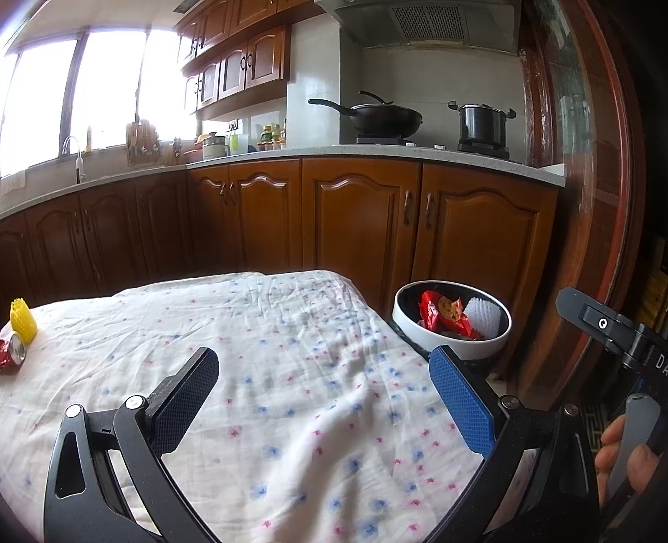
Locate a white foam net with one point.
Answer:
[482, 315]

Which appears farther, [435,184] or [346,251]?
[346,251]

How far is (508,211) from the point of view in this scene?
588 millimetres

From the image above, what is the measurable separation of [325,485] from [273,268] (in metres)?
1.074

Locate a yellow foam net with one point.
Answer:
(23,319)

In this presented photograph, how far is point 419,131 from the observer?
1.102 metres

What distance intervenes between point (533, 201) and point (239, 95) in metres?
1.693

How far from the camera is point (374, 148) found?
734mm

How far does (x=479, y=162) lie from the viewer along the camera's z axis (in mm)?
567

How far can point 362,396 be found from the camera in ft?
0.763

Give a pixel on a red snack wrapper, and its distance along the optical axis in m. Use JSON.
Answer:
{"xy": [433, 314], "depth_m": 0.316}

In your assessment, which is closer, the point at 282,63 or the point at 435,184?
the point at 435,184

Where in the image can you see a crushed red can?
(11, 353)

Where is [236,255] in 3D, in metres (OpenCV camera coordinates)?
(-0.443, -0.102, 1.300)

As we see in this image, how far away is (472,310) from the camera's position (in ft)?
1.152

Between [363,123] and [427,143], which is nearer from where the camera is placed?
[363,123]

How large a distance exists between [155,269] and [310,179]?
3.579 feet

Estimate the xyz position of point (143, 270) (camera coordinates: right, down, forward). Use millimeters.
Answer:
(-1046, -26, 1253)

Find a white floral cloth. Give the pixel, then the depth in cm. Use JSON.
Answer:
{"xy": [251, 355], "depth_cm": 30.3}

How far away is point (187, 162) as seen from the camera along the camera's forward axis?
1.618 m

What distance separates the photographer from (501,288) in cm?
66.7

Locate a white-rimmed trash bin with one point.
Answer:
(497, 338)

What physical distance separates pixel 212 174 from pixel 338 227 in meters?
0.794
